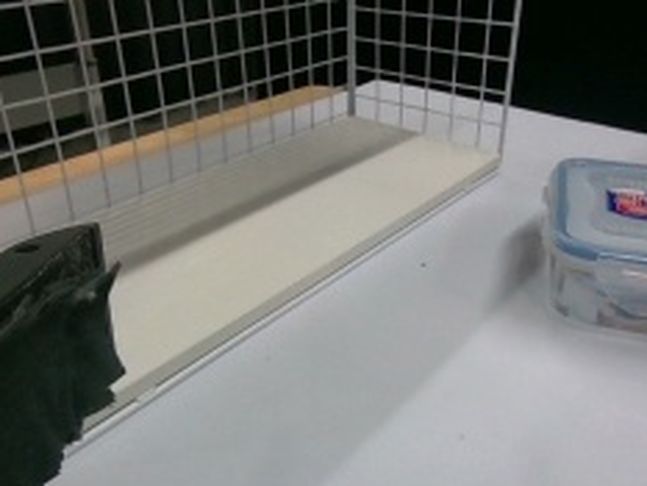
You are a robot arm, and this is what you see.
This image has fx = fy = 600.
(1) From the camera, how far is the container at (642, 237)? No need to be exact.
Solution: 283 mm.
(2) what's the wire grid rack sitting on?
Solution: the white tabletop
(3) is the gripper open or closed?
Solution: Can't tell, only one dark piece at the left edge is in view.
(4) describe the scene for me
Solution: A white wire grid rack with a flat cream-coloured board at its base stands on a white table. A clear plastic container with a blue-edged lid is on the right, partly out of frame. A dark, ragged-edged piece that looks like part of the gripper fills the lower left, and the background is mostly dark.
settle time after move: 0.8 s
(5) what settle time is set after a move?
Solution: The settle time is 0.8 s.
